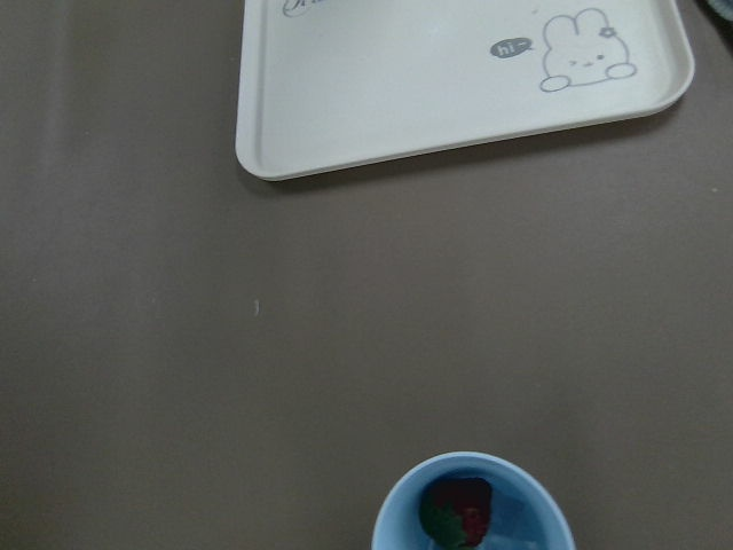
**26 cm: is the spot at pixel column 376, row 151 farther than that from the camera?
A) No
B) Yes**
B

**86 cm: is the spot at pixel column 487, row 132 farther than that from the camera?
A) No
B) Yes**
A

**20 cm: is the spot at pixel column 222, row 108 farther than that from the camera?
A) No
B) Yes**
B

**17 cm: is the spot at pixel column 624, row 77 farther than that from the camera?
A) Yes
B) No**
A

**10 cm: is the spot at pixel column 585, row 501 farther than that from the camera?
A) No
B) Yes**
B

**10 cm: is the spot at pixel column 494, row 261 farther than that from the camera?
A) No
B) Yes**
B

